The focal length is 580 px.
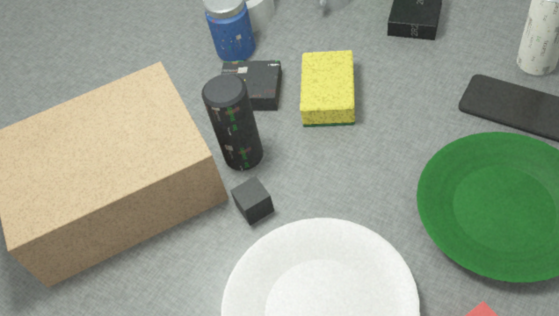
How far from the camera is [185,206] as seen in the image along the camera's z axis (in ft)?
2.34

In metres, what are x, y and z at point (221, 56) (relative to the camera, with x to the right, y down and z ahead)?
(-0.088, -0.155, 0.883)

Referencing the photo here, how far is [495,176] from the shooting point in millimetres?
702

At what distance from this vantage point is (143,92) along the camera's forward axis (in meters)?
0.74

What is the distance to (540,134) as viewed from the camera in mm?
727

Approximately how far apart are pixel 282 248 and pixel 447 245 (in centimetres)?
18.8

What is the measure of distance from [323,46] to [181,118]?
285 mm

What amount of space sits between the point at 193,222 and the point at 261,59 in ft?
0.96

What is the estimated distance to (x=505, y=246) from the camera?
2.122ft

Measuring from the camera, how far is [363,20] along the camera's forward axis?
908 millimetres

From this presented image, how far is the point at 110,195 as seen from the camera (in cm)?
65.2

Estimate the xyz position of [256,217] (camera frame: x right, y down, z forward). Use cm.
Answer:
(-2.8, 7.2, 70.8)

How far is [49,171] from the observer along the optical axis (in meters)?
0.69

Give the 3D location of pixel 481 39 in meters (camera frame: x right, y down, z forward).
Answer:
(0.301, -0.178, 0.850)

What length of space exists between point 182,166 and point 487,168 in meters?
0.37

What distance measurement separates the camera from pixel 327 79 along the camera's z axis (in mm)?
791

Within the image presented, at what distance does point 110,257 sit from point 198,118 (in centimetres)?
23.0
